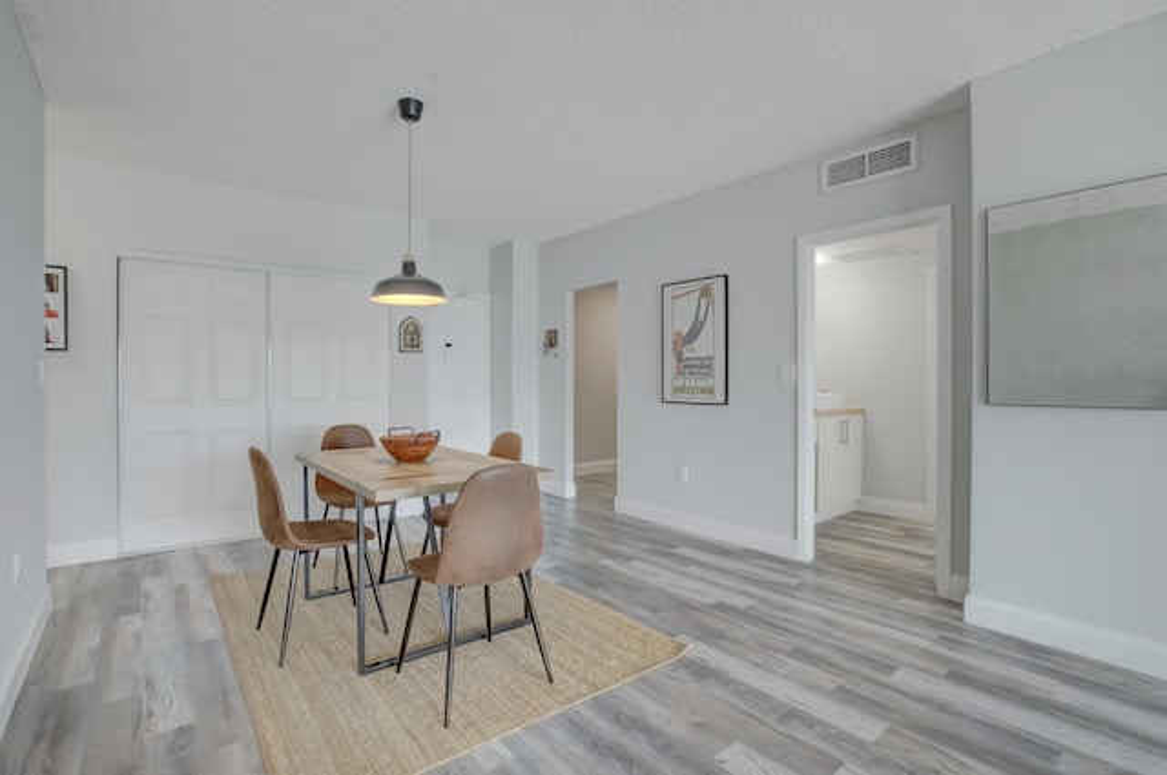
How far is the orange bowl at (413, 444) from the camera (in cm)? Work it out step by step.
Edge pixels: (379, 440), (440, 440)
True span ~ 29.4 cm
Apparent span = 440 - 379 = 61 px
Focal length ~ 570 px
Depth = focal length * true span / apparent span = 570 * 29.4 / 61 = 274.7 cm
